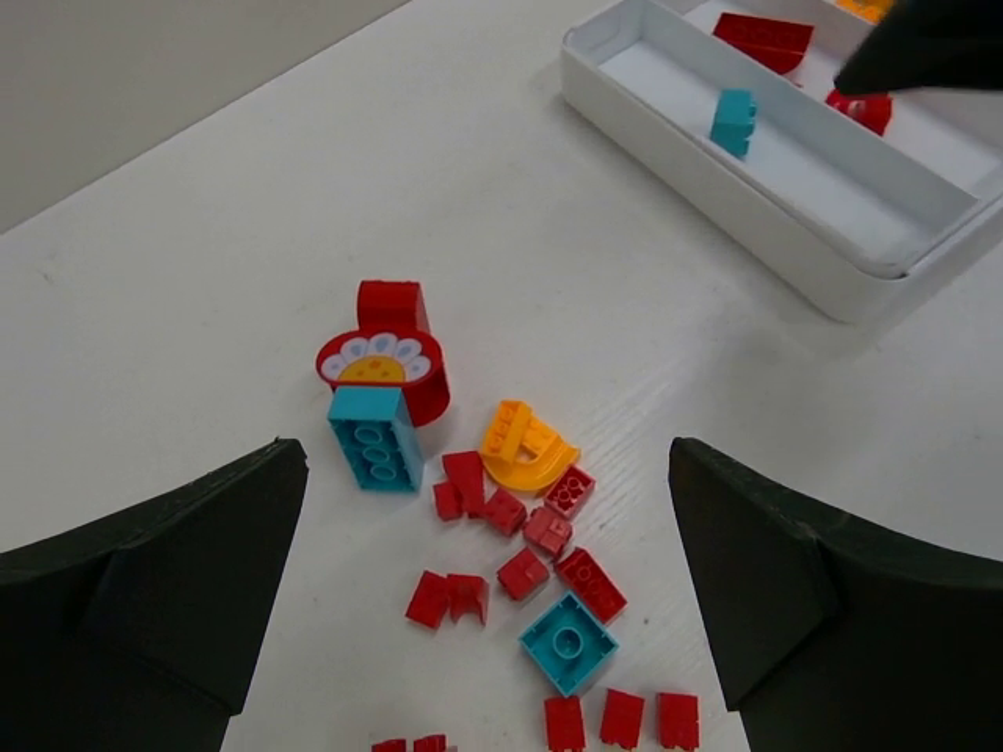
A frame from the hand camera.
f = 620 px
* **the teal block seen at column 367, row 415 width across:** 35 mm
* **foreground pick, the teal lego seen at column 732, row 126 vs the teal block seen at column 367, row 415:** the teal block
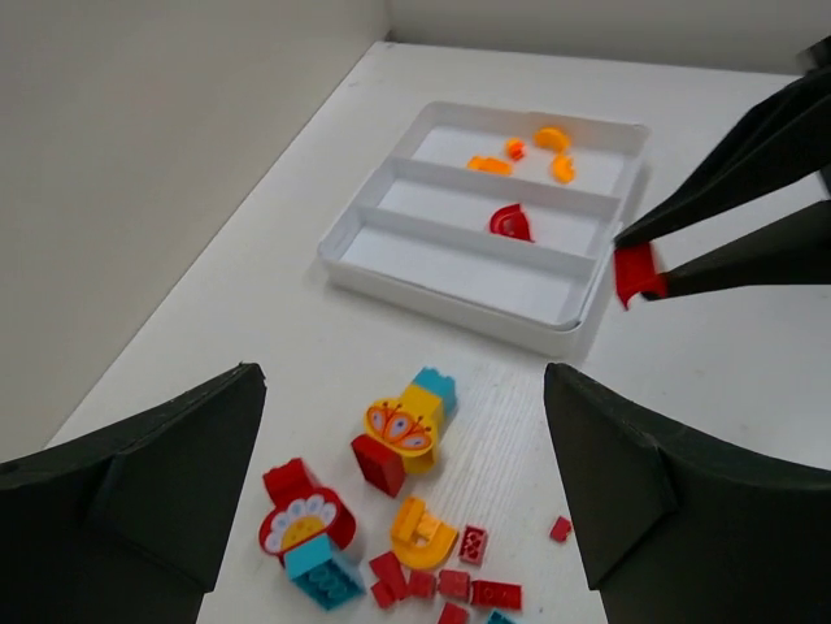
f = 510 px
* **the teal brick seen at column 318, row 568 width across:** 36 mm
